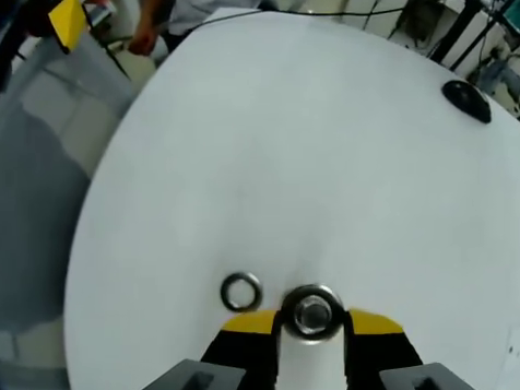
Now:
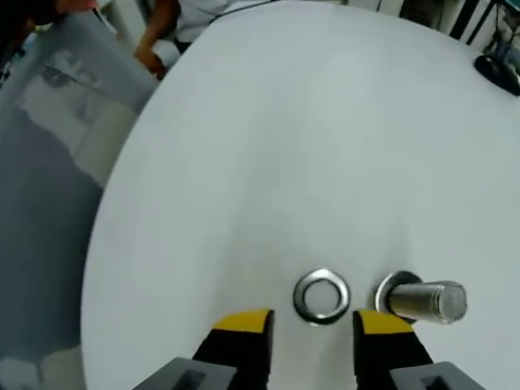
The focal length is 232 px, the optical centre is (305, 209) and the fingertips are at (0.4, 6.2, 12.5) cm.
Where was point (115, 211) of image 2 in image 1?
[100, 206]
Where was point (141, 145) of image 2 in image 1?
[126, 148]
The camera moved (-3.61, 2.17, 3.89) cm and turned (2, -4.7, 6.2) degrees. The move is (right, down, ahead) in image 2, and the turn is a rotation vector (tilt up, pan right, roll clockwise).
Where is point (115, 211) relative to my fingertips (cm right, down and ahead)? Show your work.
Same point in image 1: (100, 206)
Lens distortion: too large to triangulate
Depth by eye ≈ 15.1 cm
Right of the camera ≈ -16.5 cm
Down from the camera ≈ 0.1 cm
Offset = (right, down, depth) − fingertips = (-16.5, 0.1, 15.1) − (0.4, 6.2, 12.5) = (-16.9, -6.1, 2.6) cm
Between the fingers? no
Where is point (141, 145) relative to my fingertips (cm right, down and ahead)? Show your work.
Same point in image 1: (126, 148)
Lens distortion: too large to triangulate
Depth by eye ≈ 17.2 cm
Right of the camera ≈ -15.4 cm
Down from the camera ≈ -6.0 cm
Offset = (right, down, depth) − fingertips = (-15.4, -6.0, 17.2) − (0.4, 6.2, 12.5) = (-15.8, -12.2, 4.7) cm
Between the fingers? no
